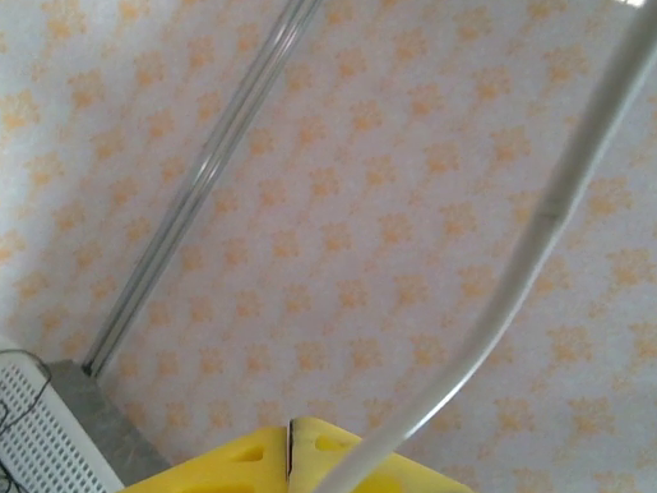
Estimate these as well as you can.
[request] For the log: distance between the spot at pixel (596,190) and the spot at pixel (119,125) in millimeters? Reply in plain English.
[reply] approx 656 mm
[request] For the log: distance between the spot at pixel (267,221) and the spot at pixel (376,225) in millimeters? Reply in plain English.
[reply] approx 189 mm
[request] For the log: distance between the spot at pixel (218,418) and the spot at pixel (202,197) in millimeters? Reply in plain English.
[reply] approx 389 mm
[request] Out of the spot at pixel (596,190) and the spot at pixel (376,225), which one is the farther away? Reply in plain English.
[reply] The spot at pixel (376,225), by depth.
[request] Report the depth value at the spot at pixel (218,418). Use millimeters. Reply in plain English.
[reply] Close to 852 mm.
